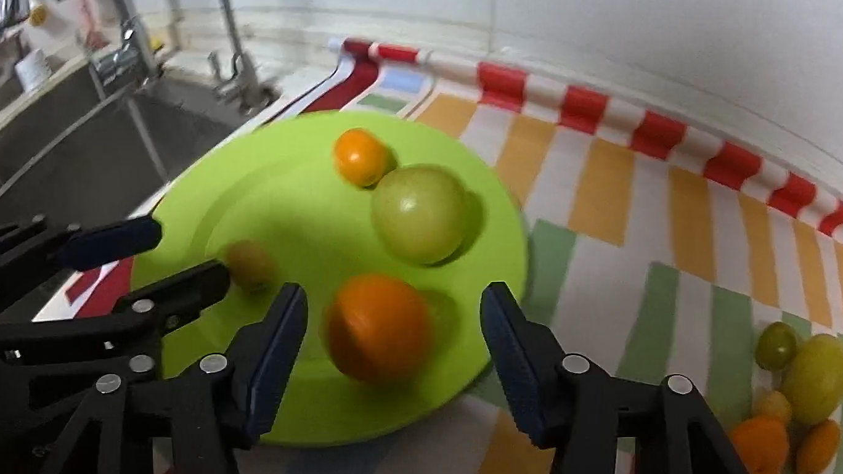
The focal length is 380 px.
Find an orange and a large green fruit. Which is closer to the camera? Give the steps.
Orange: pixel (376, 323), depth ≈ 12.3 cm
Large green fruit: pixel (417, 204), depth ≈ 17.3 cm
Comparison: 12.3 < 17.3
Answer: orange
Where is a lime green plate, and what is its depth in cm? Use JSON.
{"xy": [270, 187], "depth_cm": 24.3}
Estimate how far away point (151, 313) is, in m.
0.099
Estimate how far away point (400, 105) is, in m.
0.324
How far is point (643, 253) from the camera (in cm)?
19.1
